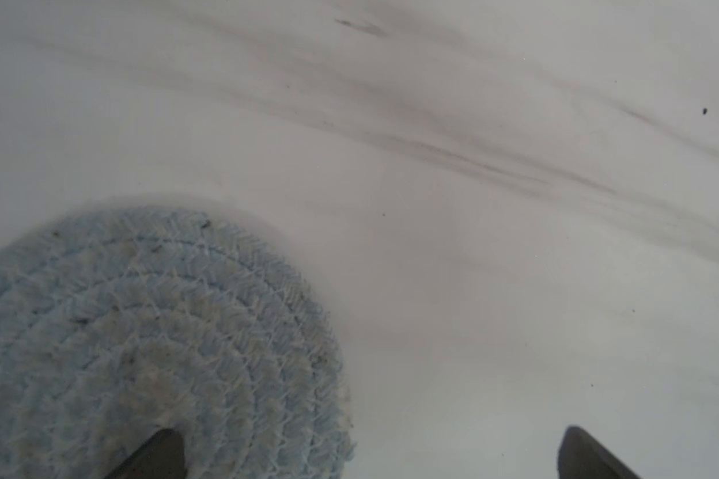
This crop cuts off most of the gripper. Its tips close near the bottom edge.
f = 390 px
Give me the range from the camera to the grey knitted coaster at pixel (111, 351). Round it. roughly 10 cm
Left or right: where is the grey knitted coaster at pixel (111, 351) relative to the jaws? left
